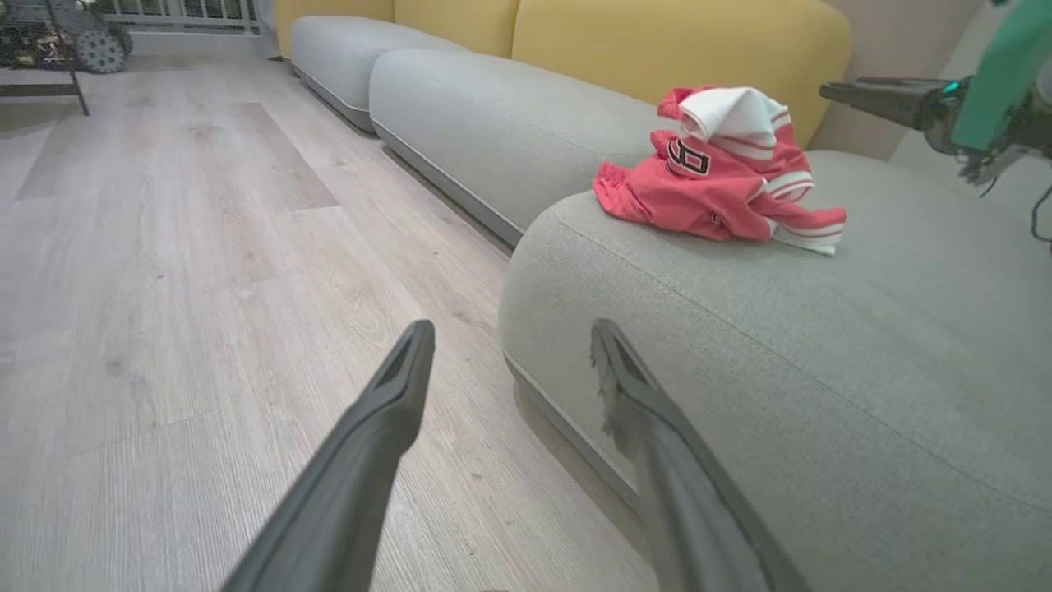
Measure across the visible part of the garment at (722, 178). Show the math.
True size ≈ 15.1 cm
Edges: (714, 239), (734, 88)
Size in pixels = √((734 - 714)² + (239 - 88)²) = 152 px
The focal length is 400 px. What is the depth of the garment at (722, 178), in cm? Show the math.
Distance = focal length · true size / size in pixels = 400 · 15.1 / 152 = 39.7 cm
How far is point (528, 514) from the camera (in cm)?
53.1
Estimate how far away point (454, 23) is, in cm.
201.9
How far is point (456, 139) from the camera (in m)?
1.10
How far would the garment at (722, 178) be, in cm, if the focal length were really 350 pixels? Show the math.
Distance = focal length · true size / size in pixels = 350 · 15.1 / 152 = 34.8 cm
